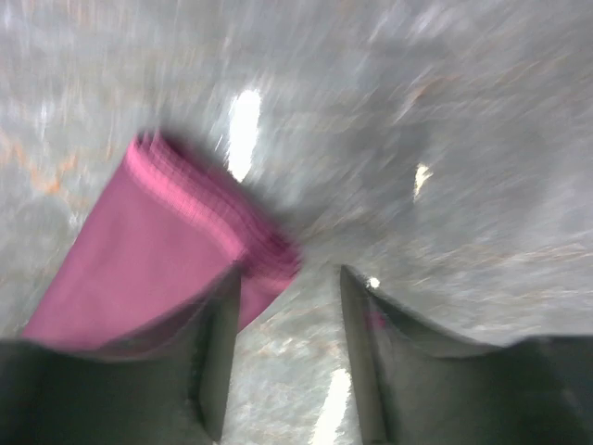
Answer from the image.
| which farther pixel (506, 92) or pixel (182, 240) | pixel (182, 240) |
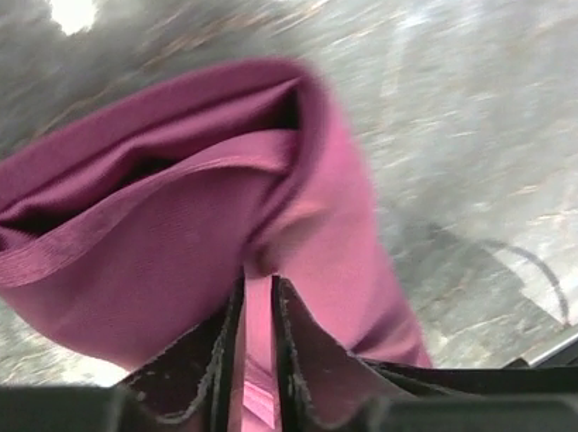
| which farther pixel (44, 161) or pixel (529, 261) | pixel (529, 261) |
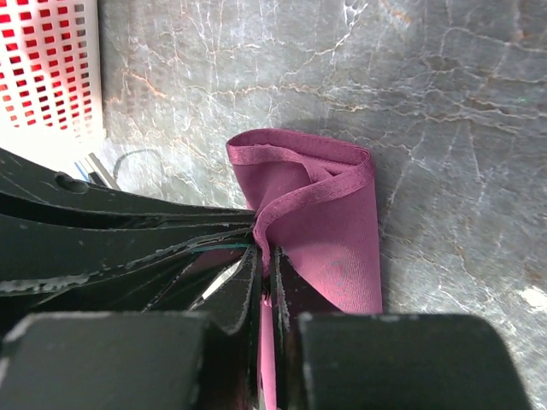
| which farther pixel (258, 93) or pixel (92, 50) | pixel (92, 50) |
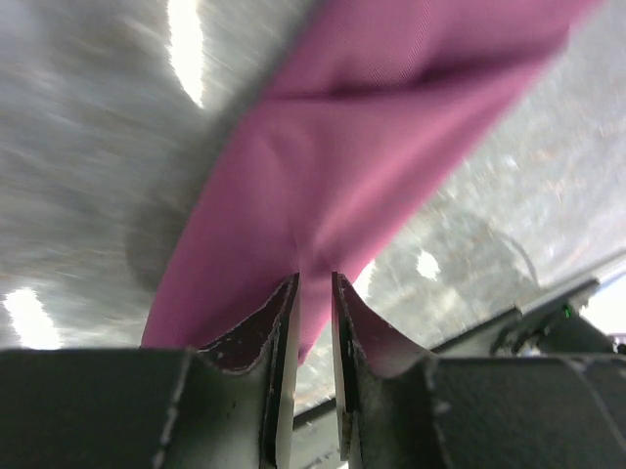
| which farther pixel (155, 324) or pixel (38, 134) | pixel (155, 324) |
